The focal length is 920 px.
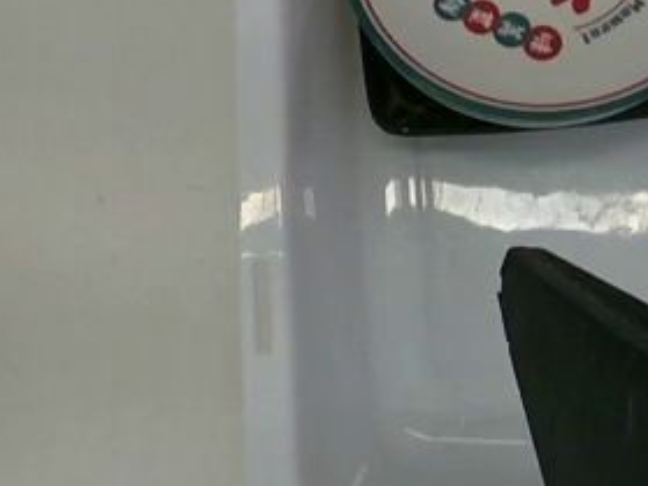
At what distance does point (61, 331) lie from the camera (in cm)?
55.1

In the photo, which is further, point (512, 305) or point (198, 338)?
point (198, 338)

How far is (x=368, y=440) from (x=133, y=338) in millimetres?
150

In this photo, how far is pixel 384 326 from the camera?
511mm

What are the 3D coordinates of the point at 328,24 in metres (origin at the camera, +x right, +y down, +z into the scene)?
(0.002, -0.112, 0.463)

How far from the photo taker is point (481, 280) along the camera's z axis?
1.659ft

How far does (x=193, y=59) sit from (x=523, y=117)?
8.26 inches

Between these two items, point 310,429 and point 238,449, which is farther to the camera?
point 238,449

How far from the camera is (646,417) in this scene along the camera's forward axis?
0.10 metres

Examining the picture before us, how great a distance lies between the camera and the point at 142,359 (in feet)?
1.77

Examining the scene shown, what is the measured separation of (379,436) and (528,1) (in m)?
0.24

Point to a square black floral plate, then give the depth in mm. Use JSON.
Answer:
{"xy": [398, 110], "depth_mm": 484}

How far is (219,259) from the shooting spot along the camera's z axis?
536mm

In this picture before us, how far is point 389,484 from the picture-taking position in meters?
0.46

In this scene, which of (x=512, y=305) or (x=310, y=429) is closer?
(x=512, y=305)

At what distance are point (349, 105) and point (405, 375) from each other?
148mm

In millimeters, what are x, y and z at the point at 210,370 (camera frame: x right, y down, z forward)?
(-66, 72, 531)

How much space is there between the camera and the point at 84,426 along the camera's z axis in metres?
0.54
